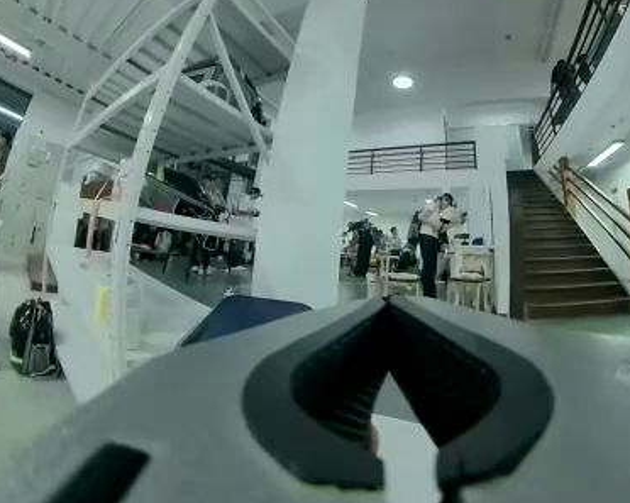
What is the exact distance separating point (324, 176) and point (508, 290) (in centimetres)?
210.4

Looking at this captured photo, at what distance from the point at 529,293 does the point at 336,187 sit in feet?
7.617

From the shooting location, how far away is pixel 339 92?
2.999 ft

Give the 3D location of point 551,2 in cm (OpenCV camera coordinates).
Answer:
(202.0, -209.5, 90.2)

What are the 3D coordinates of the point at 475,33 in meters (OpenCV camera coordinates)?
(1.550, -2.151, 1.601)

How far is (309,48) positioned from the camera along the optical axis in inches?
32.32

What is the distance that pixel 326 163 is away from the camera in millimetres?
923

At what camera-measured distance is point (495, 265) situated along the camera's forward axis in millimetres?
2055

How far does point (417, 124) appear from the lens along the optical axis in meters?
3.589

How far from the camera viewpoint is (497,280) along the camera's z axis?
2045mm

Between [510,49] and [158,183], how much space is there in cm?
339.1

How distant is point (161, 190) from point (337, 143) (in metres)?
0.797

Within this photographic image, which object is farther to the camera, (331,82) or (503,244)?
(503,244)

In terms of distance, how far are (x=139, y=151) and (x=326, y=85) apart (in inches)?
27.33

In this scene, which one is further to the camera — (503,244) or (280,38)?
(503,244)

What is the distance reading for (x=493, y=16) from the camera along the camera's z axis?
51.94 inches

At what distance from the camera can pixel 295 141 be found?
86.8 cm

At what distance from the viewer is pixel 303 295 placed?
0.958m

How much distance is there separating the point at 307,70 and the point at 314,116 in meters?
0.198

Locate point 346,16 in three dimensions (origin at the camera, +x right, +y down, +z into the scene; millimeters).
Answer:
(91, -1090, 872)
